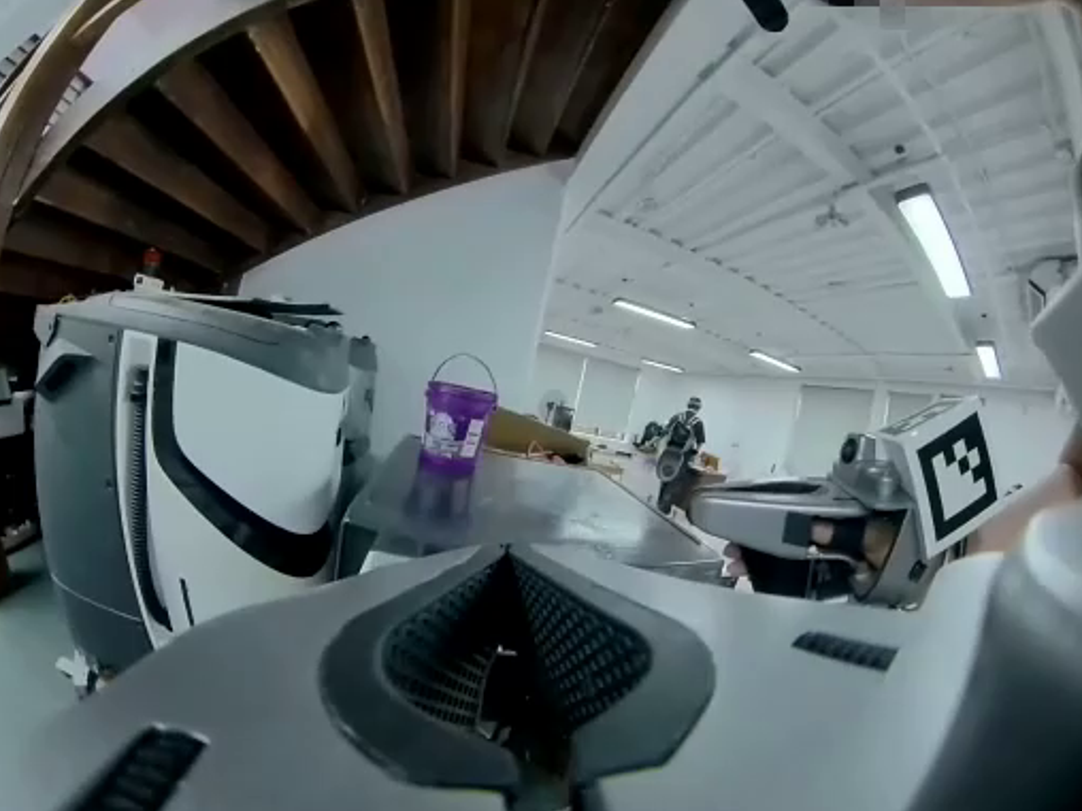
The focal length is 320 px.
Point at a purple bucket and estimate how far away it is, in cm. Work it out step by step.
Position in the image: (454, 409)
Edge pixels: (427, 404), (484, 422)
Apparent span = sqrt((484 - 427)**2 + (422 - 404)**2) = 60 px
Real span ~ 12.7 cm
Distance from the camera = focal length * real span / apparent span = 320 * 12.7 / 60 = 67.7 cm
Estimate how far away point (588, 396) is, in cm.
517.1
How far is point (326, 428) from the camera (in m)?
0.604
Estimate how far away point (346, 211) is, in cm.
156.5
